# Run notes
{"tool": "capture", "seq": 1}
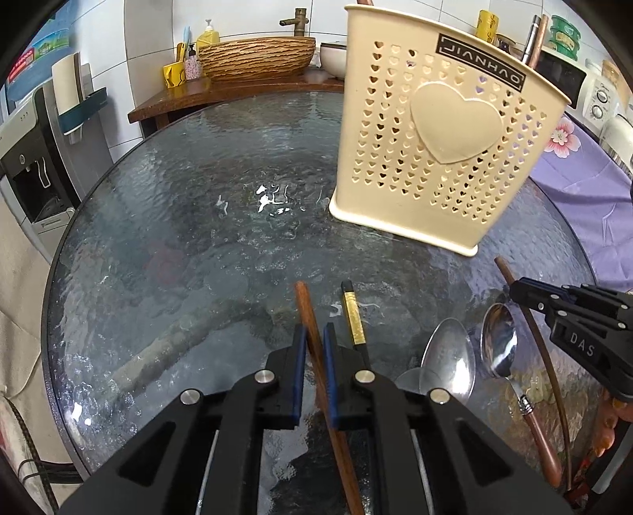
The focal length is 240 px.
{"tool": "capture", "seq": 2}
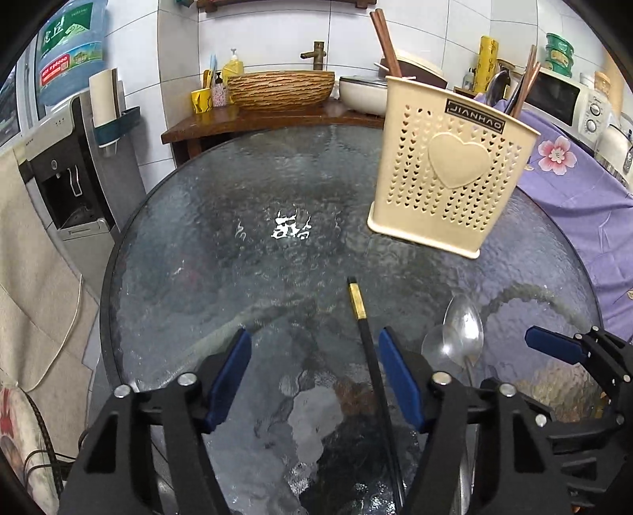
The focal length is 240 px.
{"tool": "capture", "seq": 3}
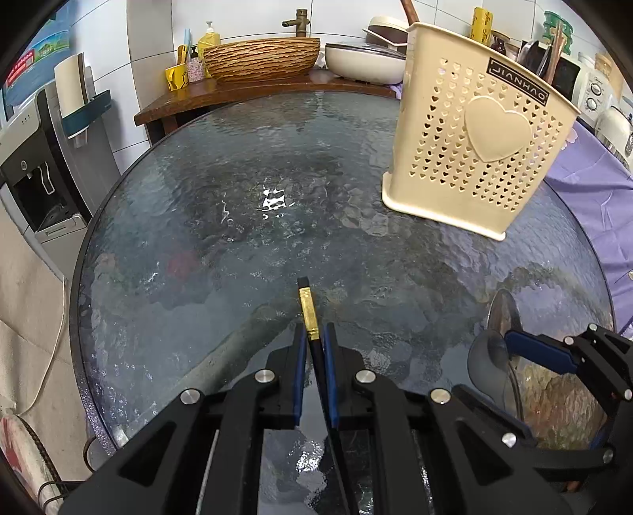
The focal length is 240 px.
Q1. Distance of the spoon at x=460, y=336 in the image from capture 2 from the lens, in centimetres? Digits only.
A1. 15.2

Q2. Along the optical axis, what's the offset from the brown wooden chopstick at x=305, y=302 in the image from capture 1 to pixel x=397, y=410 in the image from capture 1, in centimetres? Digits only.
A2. -8.1

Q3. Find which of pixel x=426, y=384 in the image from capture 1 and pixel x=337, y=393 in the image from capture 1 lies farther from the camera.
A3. pixel x=426, y=384 in the image from capture 1

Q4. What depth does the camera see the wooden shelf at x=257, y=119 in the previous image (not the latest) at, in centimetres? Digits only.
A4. 62.1

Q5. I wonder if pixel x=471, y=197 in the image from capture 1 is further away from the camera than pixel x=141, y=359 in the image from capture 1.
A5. Yes

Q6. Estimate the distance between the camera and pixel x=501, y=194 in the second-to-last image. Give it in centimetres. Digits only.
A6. 17.0

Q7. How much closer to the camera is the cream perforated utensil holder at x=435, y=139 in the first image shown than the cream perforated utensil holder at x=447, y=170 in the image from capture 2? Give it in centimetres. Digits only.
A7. 6.0

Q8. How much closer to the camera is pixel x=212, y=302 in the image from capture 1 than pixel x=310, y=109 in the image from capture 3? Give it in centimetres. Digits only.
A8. 23.0

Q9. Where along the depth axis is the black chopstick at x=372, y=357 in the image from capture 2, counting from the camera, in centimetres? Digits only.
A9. 16.0

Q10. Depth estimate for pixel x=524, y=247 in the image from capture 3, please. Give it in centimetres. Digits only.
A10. 19.2

